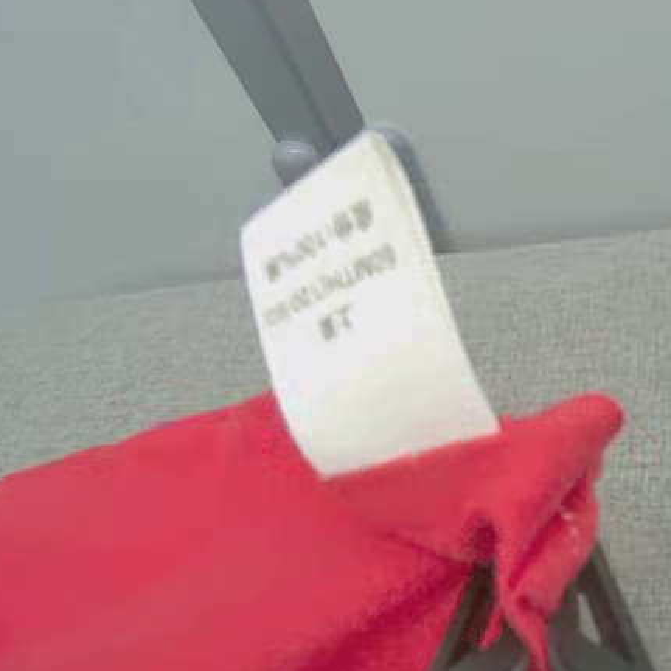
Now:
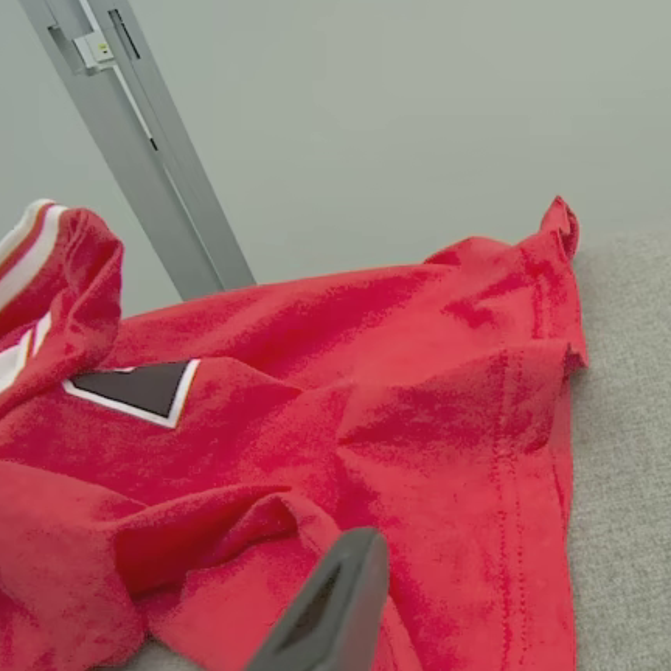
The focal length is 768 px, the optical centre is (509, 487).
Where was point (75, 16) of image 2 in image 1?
out of view
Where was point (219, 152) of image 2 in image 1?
out of view
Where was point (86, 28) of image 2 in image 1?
out of view
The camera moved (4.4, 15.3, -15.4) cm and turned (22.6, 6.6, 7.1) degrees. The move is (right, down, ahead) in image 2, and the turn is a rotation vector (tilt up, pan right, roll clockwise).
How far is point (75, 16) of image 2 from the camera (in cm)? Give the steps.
Match in image 1: out of view, so can't triangulate
Depth by eye ≈ 56.4 cm
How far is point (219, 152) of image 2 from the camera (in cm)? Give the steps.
Match in image 1: out of view, so can't triangulate
Depth by eye ≈ 63.0 cm
